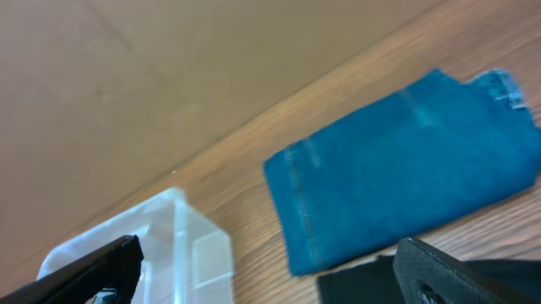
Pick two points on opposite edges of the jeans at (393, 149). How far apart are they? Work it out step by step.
True size ≈ 17.5 cm
Opposite edges: (374, 103), (427, 229)
Size in pixels = sqrt((427 - 374)^2 + (229 - 103)^2) = 137 px
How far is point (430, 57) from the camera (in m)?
0.442
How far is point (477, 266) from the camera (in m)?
0.254
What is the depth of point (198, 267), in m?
0.439
